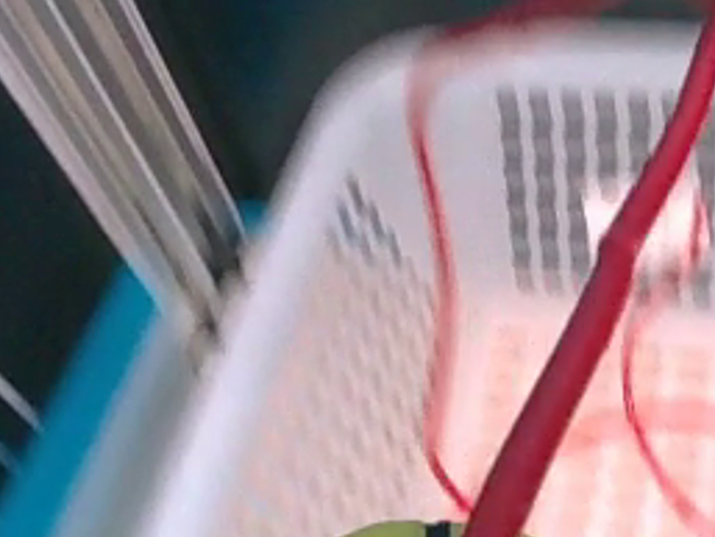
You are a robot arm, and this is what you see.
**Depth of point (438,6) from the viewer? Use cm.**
34.5 cm

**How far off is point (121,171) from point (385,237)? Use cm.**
13.3 cm

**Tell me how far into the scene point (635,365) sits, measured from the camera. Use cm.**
37.1 cm

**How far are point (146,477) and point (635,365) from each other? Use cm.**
20.6 cm

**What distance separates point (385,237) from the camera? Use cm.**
35.1 cm

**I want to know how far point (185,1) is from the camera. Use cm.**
38.3 cm

